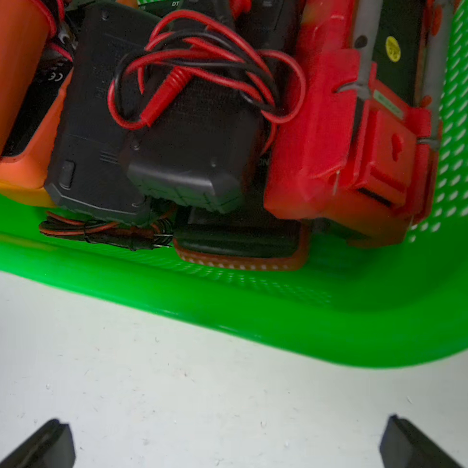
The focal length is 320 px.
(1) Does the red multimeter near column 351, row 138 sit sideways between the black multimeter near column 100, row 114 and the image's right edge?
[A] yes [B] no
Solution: A
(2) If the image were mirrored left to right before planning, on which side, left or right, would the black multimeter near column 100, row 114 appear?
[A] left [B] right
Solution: B
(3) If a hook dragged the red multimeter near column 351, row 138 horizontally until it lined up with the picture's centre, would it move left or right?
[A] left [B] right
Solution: A
